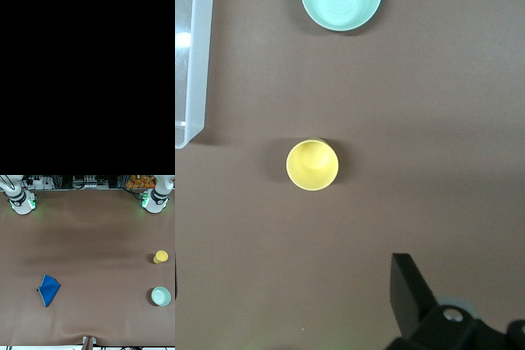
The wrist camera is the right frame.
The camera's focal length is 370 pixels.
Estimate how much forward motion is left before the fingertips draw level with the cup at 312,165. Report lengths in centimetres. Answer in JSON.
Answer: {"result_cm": 44.7}
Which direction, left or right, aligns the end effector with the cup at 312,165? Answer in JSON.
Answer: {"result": "right"}
